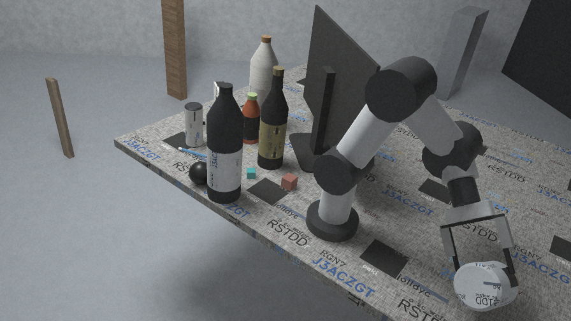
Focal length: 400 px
Where along the depth axis is the cube located at <289, 181>, counting from the camera?
1099 mm
Now find how far the monitor located at <333, 88> is from the cube located at <289, 181>.
294 mm
How far is the monitor located at <333, 88> from where the picture was taken?
1144 mm
depth of the bottle located at <273, 124>
1103 mm
